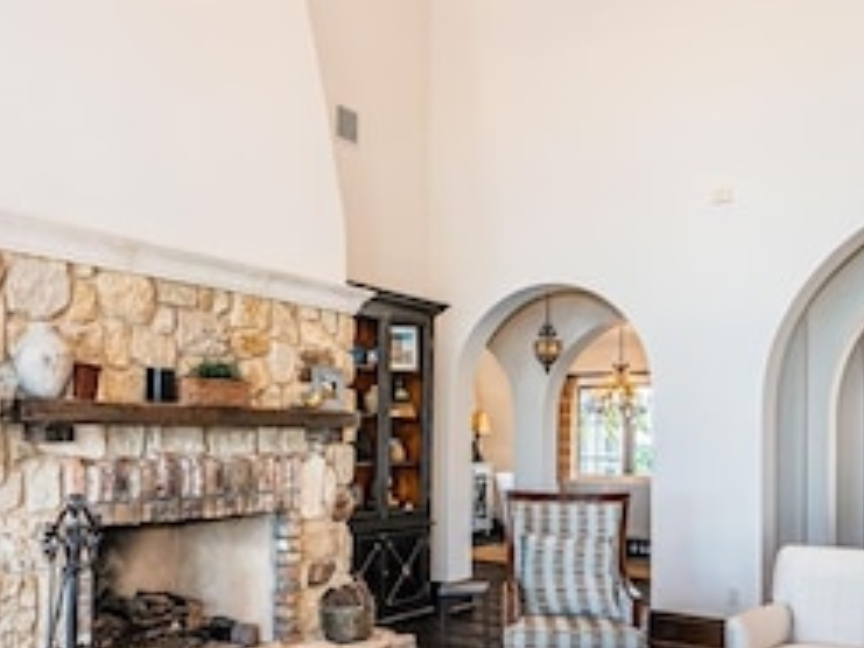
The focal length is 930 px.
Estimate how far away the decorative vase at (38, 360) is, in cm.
383.4
